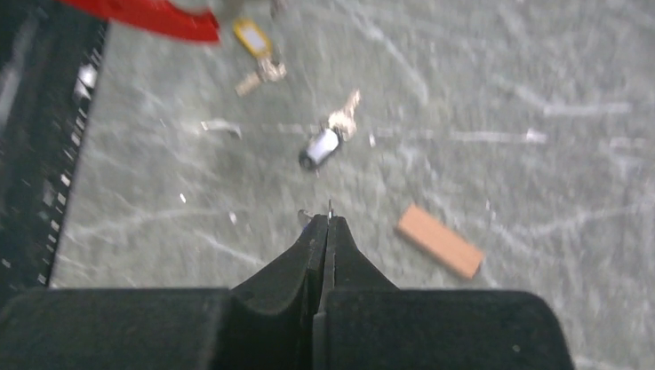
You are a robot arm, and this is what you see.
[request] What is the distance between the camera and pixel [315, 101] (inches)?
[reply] 14.5 inches
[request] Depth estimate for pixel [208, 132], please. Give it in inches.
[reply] 13.9 inches
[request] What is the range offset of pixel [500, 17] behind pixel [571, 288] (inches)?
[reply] 3.4 inches
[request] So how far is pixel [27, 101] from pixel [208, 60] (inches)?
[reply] 6.3 inches
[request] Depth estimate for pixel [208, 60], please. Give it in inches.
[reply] 14.8 inches
